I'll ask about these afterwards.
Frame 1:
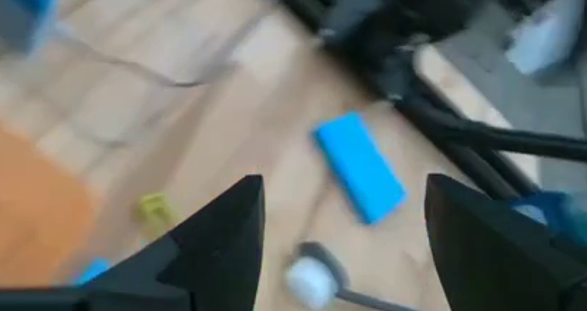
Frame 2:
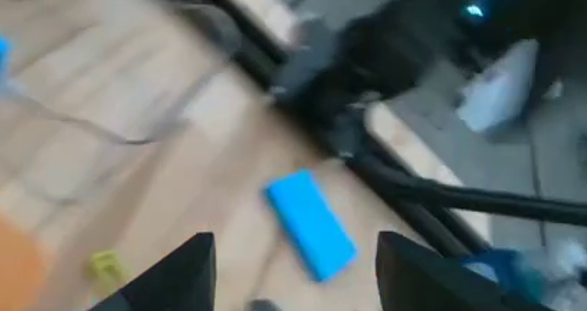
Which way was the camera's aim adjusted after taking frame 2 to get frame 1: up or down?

down

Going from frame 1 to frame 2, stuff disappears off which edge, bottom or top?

bottom

